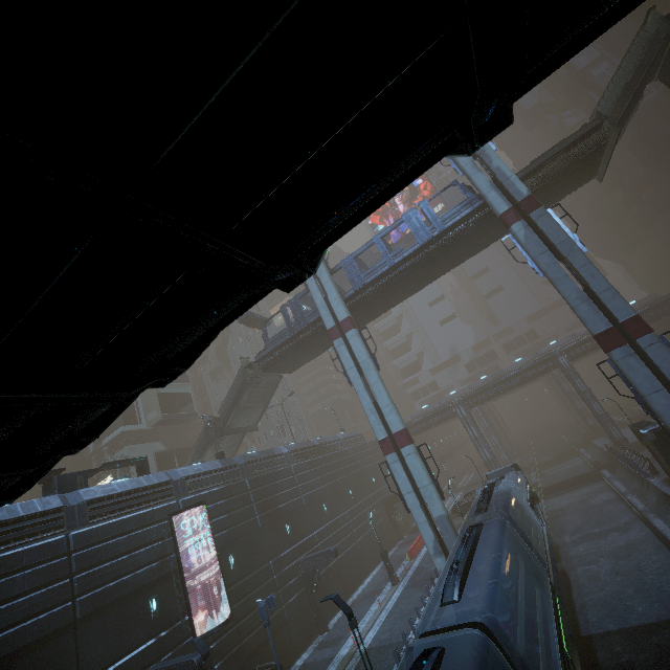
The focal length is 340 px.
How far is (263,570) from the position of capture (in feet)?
77.2

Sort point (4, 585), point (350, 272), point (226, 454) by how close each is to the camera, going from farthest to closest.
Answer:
point (226, 454), point (350, 272), point (4, 585)

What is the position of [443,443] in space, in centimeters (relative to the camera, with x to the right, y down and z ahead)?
(2579, 2579, 7975)

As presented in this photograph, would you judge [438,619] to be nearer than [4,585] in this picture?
No

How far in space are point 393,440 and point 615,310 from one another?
14436mm

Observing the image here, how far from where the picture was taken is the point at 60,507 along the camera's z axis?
16.9 metres

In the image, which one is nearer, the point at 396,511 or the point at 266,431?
the point at 396,511

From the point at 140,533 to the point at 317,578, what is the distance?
13.8 meters

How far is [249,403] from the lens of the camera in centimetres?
3325

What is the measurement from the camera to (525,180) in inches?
869

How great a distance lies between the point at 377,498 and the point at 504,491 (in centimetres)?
1930

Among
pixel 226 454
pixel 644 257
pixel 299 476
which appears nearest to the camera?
pixel 299 476

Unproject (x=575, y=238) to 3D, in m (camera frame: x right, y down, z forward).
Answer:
(13.85, -5.58, 19.31)

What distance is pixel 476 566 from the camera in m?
14.1

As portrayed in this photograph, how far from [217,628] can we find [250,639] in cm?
373

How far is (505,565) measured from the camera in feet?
36.1

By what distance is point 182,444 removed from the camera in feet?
151

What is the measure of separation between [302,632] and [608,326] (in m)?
27.9

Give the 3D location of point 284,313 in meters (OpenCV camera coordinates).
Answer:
(-4.54, -1.92, 29.95)

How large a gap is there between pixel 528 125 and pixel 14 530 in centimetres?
8920

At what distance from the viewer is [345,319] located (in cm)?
2544

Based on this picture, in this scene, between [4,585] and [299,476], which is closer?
[4,585]

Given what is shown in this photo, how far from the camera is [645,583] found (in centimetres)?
1634
